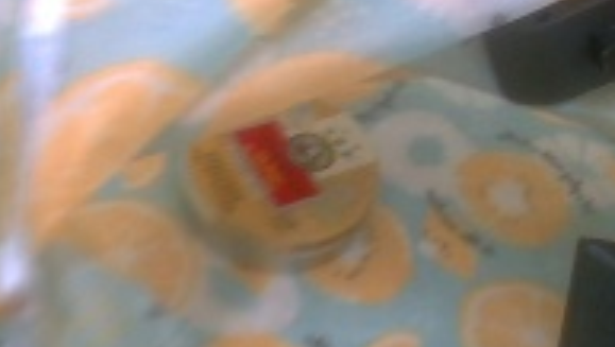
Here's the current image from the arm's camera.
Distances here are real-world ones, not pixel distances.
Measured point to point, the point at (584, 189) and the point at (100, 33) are 0.207 m apart.
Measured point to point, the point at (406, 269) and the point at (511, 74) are 0.112 m apart.
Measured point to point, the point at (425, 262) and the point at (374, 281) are 0.022 m apart.
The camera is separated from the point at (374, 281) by 0.244 m.
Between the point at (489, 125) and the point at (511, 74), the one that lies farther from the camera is the point at (489, 125).
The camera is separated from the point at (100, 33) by 0.127 m.
